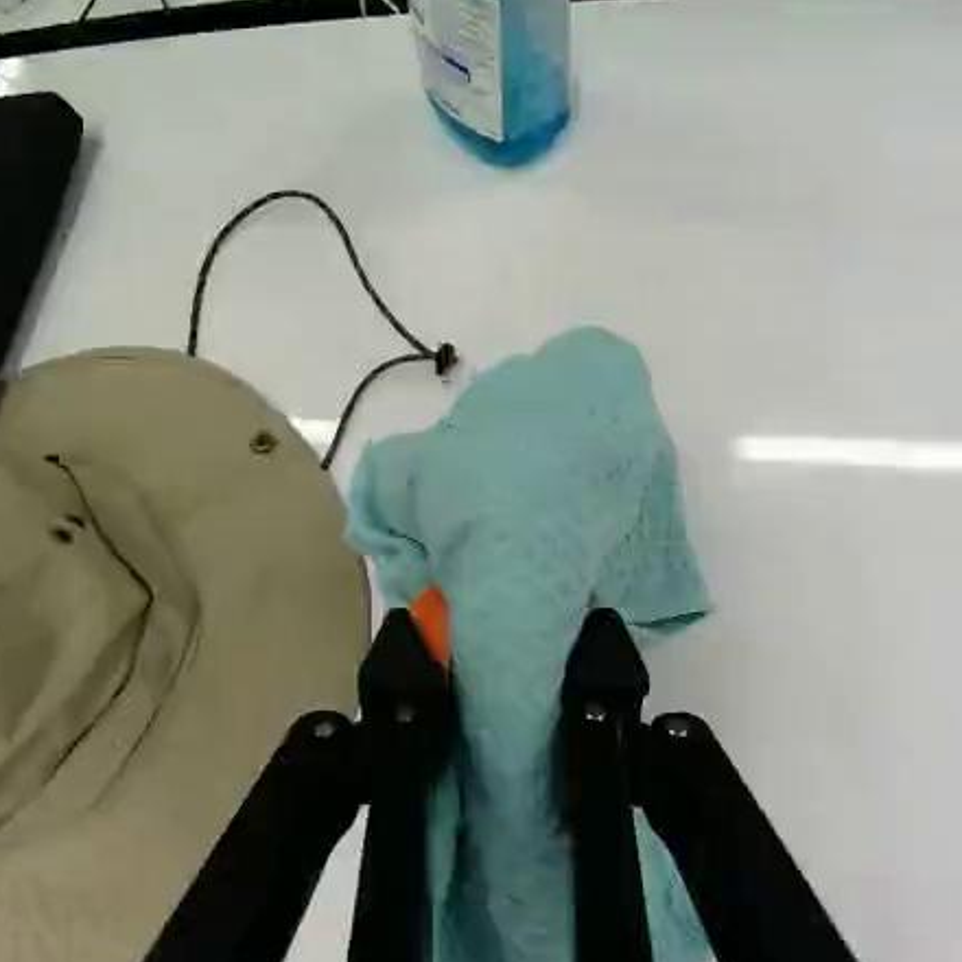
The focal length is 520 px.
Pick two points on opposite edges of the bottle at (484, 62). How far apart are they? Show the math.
Actual span ≈ 8.6 cm
Edge pixels: (420, 62), (567, 62)
Apparent span = 567 - 420 = 147 px
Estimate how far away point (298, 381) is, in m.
0.30
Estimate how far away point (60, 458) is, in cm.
26.7
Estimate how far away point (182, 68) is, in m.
0.39
